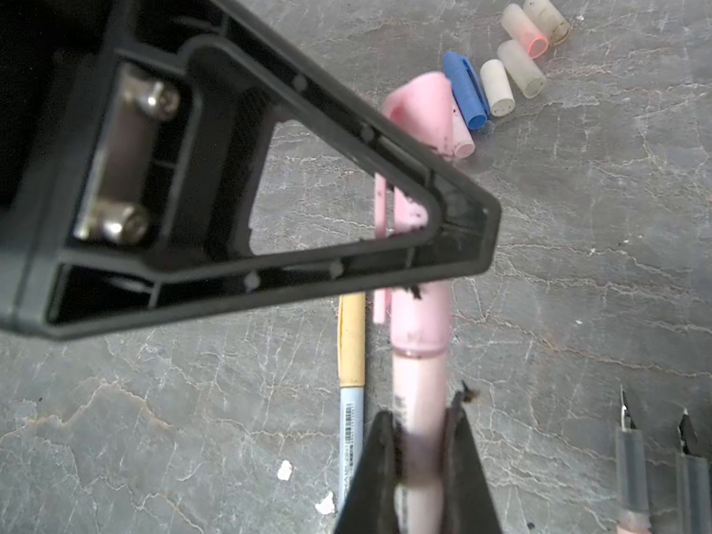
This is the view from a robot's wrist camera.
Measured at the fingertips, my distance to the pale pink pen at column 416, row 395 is 0.016 m.
